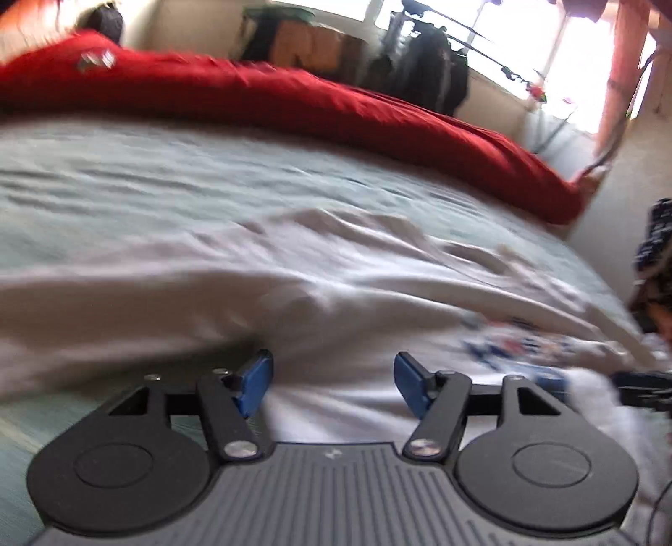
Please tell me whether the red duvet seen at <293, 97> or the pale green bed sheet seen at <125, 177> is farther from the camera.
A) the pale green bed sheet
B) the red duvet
B
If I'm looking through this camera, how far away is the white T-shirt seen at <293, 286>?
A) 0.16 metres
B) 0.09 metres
A
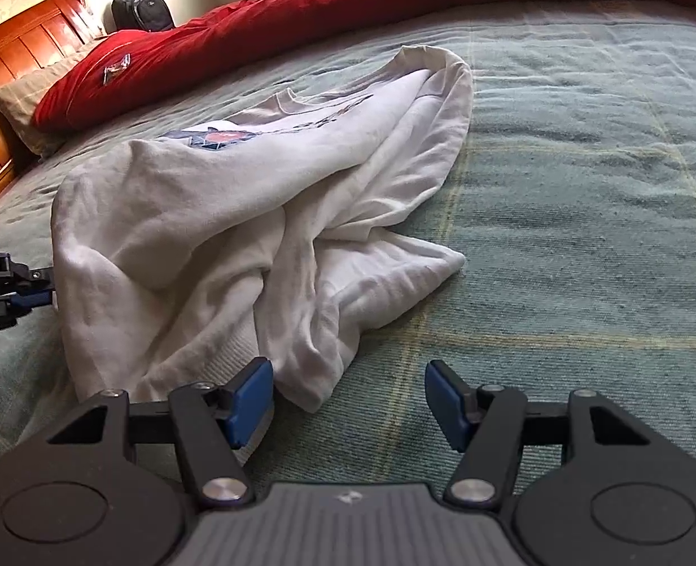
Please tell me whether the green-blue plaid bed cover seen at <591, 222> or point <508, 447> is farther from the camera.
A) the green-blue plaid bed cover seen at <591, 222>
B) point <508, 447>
A
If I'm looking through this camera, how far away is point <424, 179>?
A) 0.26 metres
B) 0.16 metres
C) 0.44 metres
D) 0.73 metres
A
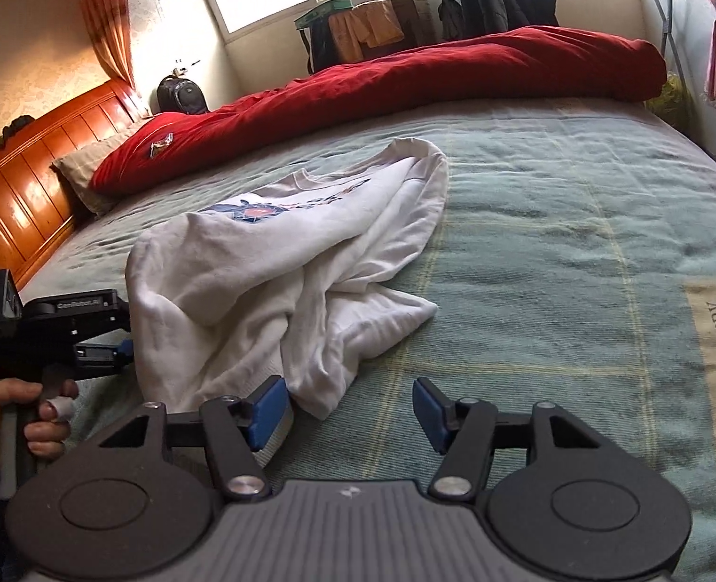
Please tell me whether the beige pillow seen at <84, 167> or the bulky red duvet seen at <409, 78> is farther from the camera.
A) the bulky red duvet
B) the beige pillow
B
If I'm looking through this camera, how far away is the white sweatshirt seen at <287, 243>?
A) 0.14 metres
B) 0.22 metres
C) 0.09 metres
B
